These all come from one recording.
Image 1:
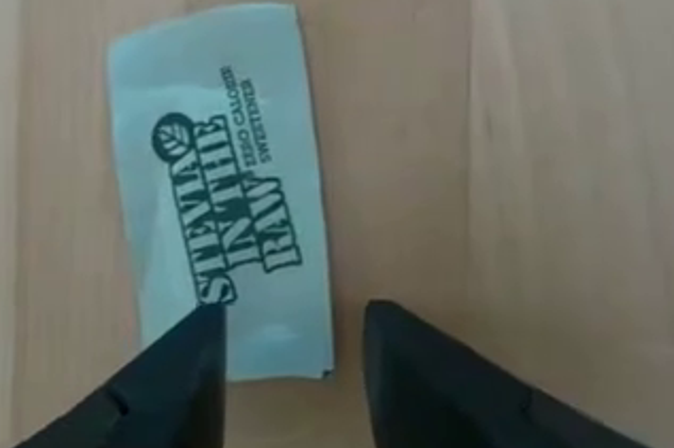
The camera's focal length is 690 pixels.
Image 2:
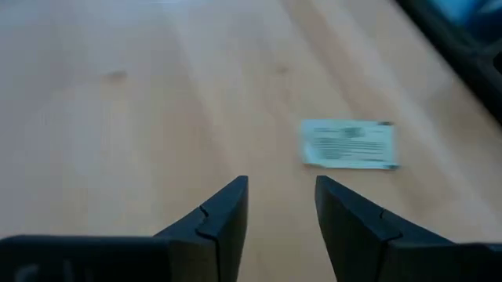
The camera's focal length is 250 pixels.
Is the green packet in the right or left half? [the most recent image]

Right.

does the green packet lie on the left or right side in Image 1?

Left.

